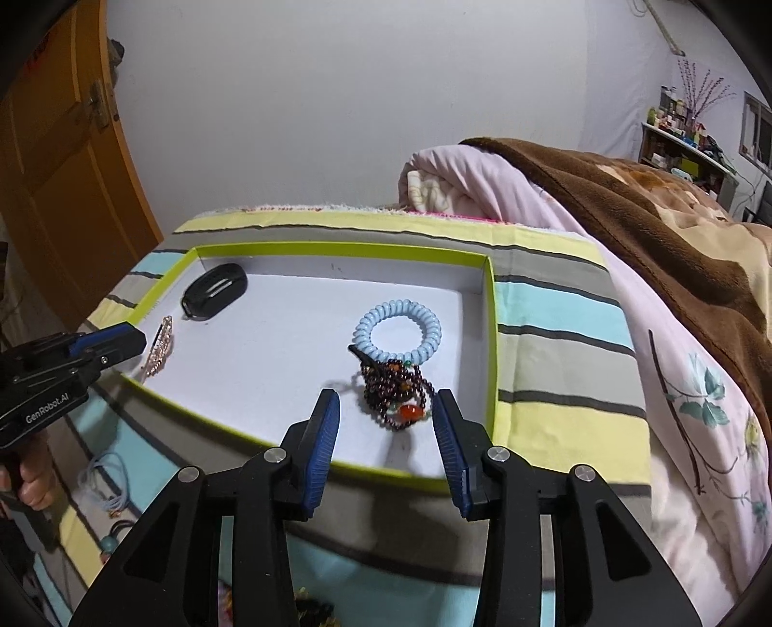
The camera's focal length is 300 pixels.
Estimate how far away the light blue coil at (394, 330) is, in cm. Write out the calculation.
Real size ≈ 5.4 cm
Opposite edges: (356, 327), (441, 335)
Size in pixels = √((441 - 356)² + (335 - 327)²) = 85 px
Distance = focal length · real size / size in pixels = 300 · 5.4 / 85 = 19.1 cm
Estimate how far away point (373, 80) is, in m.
0.855
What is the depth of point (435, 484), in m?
0.112
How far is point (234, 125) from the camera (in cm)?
85.6
